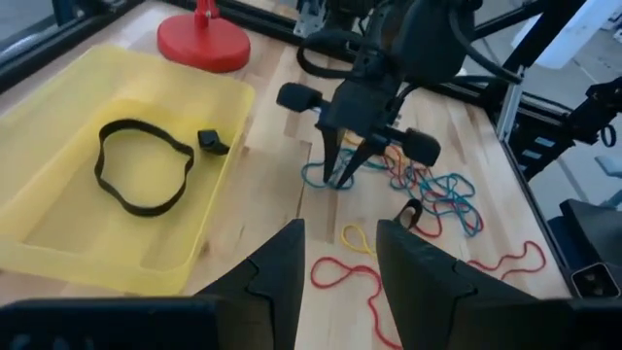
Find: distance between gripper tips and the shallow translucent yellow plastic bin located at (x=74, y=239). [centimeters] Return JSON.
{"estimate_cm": 27.7}
